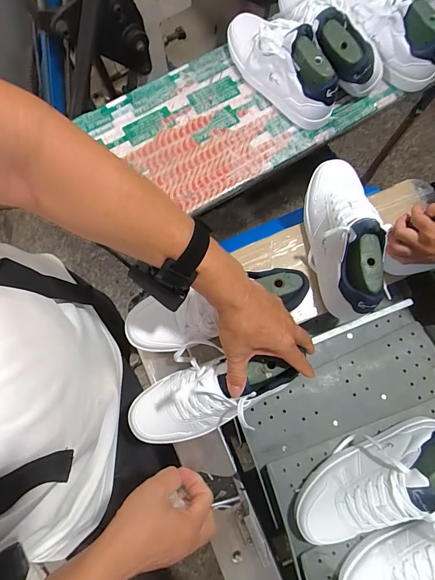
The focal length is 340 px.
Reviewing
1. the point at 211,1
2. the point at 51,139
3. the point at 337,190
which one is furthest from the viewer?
the point at 211,1

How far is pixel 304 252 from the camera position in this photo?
1.974ft

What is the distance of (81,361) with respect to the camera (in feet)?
1.226

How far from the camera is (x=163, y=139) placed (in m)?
0.745

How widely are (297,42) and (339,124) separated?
7.19 inches

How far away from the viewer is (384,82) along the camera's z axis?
0.748 m

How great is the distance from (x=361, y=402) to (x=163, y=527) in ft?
1.321

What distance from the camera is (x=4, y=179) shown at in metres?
0.258

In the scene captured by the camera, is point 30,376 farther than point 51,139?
Yes

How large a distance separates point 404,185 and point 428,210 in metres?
0.173

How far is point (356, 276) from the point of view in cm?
49.0

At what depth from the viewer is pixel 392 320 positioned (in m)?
0.652

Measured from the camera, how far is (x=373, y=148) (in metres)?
1.423

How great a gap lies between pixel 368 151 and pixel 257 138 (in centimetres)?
92.1

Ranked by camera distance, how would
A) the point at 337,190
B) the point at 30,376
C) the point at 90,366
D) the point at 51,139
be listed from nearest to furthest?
the point at 51,139, the point at 30,376, the point at 90,366, the point at 337,190

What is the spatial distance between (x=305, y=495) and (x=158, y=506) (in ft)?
0.937

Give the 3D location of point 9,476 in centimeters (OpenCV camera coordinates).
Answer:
(-16.8, 15.1, 27.8)

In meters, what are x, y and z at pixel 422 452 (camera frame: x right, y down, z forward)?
(0.296, 0.235, 0.497)

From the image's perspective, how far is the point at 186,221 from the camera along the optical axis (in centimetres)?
33.8

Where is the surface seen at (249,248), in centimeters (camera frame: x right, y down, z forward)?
(5.7, -7.4, 61.1)

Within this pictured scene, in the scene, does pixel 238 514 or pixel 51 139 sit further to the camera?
pixel 238 514

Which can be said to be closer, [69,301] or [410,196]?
[69,301]

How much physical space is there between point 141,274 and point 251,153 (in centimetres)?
46.2
